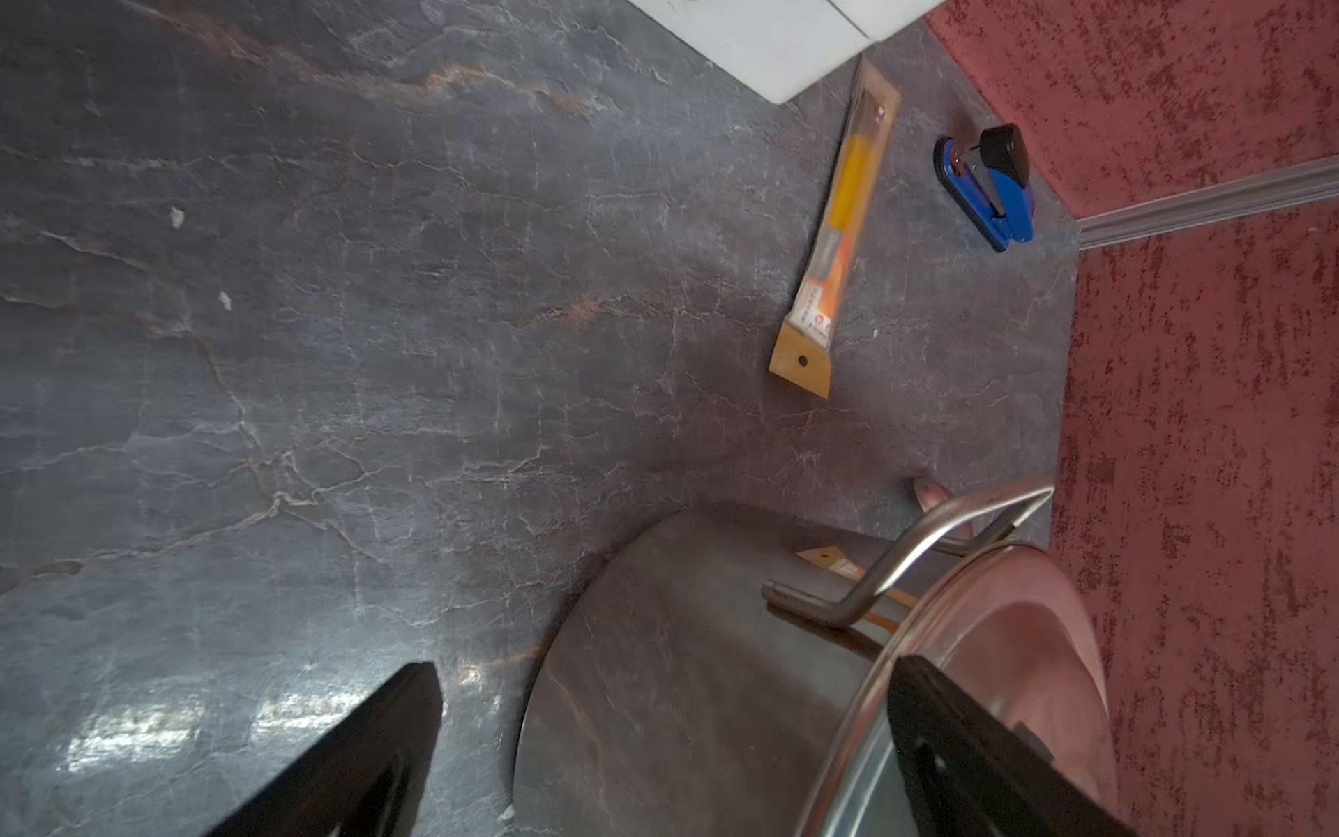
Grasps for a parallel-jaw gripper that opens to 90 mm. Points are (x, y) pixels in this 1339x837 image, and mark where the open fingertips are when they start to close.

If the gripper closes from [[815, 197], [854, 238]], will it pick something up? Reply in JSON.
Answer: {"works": true}

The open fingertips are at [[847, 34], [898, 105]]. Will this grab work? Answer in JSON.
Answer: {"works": false, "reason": "slips"}

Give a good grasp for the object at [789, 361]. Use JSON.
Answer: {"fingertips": [[802, 198], [861, 257]]}

